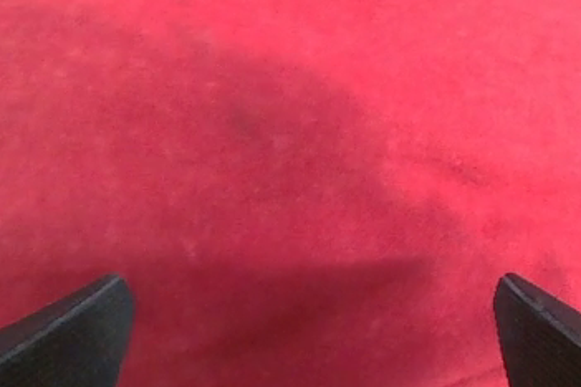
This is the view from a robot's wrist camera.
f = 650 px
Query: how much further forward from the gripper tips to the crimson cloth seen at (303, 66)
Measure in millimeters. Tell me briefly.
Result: Close to 47mm.
